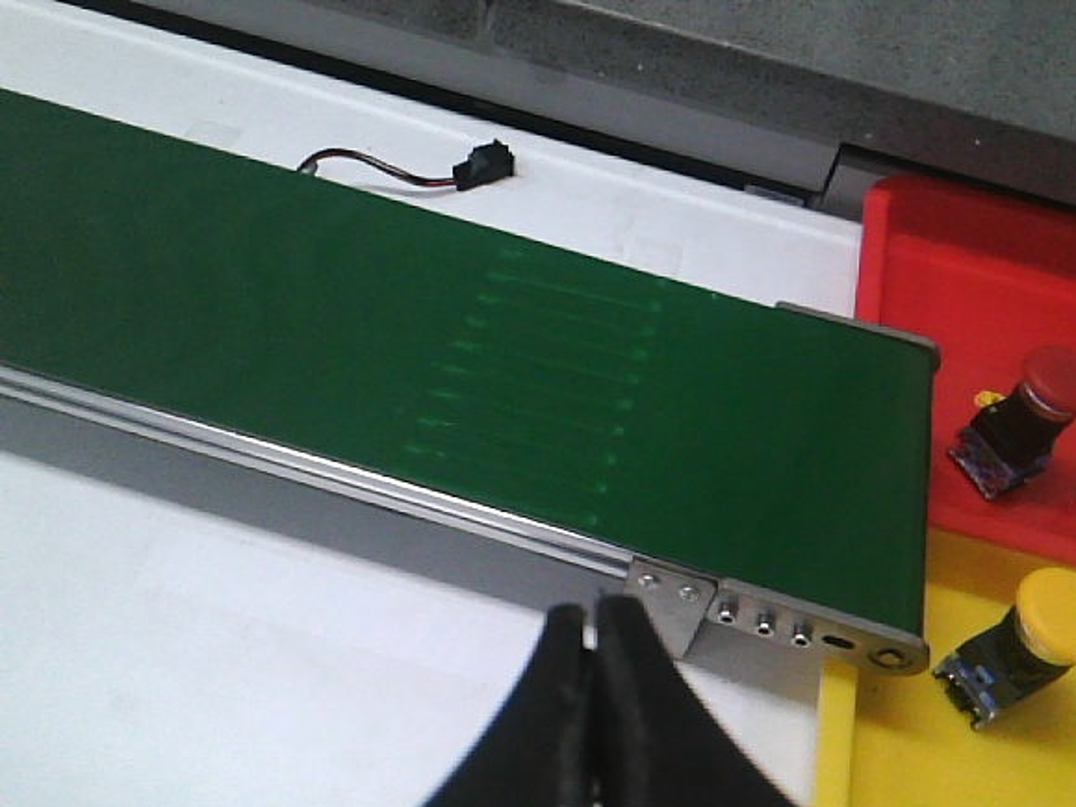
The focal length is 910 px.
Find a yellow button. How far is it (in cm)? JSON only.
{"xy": [1069, 620], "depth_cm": 33.7}
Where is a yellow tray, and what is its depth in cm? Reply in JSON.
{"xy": [1028, 802], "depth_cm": 37.1}
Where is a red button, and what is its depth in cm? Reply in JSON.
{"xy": [1062, 375], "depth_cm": 41.0}
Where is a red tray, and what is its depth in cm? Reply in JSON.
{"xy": [995, 277], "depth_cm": 56.2}
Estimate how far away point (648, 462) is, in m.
0.37
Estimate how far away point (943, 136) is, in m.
0.51
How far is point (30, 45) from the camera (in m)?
0.59
